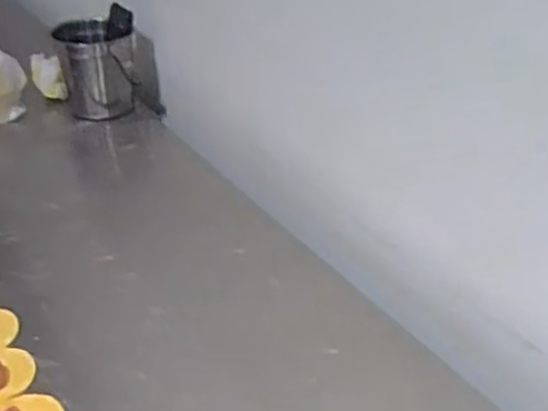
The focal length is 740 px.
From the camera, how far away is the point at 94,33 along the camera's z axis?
4.146ft

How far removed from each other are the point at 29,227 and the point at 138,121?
12.28 inches

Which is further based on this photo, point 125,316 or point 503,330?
point 125,316

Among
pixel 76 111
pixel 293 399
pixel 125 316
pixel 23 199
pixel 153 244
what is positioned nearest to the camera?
pixel 293 399

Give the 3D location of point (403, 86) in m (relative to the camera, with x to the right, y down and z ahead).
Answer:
(0.192, -0.176, 1.096)

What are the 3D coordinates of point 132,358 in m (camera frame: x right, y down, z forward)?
(-0.147, 0.160, 0.777)

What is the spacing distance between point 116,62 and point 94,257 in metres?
0.419

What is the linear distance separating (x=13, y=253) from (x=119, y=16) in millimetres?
493

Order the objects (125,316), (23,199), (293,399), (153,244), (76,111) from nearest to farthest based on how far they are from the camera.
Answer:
(293,399) < (125,316) < (153,244) < (23,199) < (76,111)

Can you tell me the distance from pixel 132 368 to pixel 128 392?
0.125 feet

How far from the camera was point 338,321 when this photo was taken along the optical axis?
0.794m

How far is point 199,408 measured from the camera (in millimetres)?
708

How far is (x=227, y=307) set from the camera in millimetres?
829

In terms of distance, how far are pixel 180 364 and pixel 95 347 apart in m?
0.100

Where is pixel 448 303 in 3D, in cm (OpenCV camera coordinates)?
(18.8, 10.6, 78.6)

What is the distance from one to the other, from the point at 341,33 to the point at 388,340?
0.483 m

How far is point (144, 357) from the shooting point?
775mm

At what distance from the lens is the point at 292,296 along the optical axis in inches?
33.19

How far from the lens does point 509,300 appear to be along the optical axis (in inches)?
28.01

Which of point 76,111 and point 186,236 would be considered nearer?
point 186,236

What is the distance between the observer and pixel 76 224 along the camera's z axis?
3.354ft

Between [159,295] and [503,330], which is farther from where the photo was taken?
[159,295]

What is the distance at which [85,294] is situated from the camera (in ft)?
2.937
